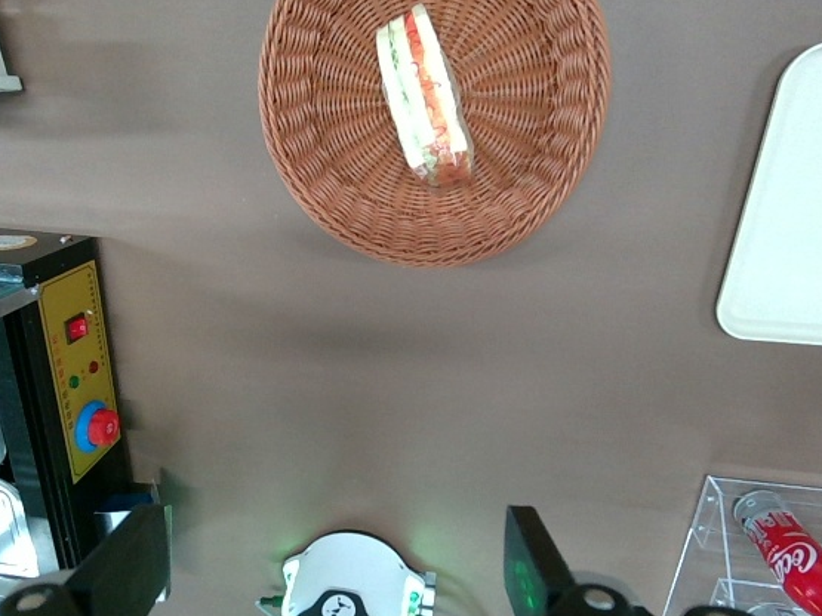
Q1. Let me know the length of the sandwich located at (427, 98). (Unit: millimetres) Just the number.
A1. 147

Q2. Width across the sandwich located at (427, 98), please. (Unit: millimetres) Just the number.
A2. 52

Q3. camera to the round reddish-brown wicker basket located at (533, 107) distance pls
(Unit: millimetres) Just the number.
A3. 513

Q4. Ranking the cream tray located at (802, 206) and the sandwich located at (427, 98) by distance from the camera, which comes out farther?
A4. cream tray

